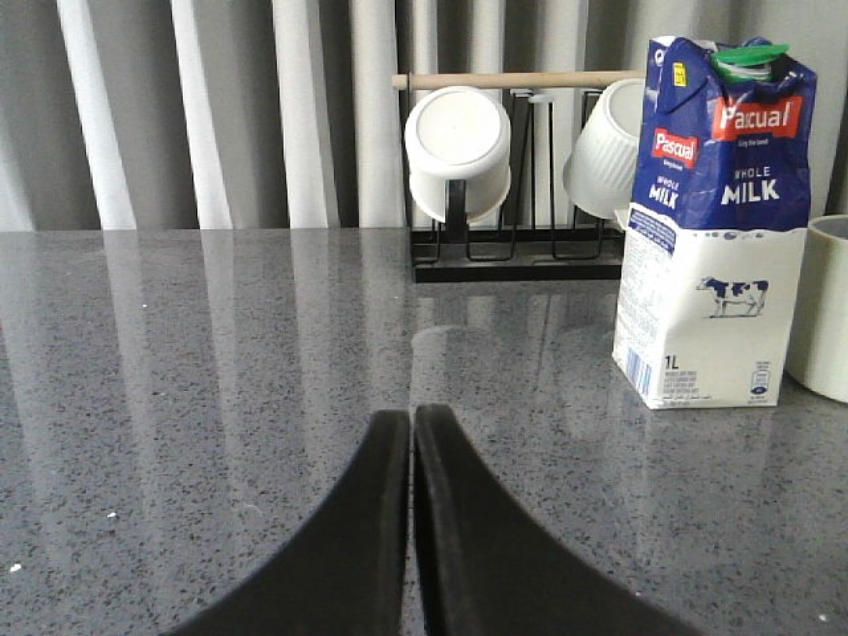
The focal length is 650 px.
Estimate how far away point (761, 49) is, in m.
0.32
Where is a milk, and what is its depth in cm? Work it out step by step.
Position in the image: (717, 225)
Edges: (628, 216), (805, 238)
Span in pixels = √((805 − 628)² + (238 − 216)²) = 178 px
True span ≈ 9.6 cm
Distance = focal length × true span / span in pixels = 650 × 9.6 / 178 = 35.1 cm
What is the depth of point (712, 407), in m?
0.37
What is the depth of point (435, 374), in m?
0.42
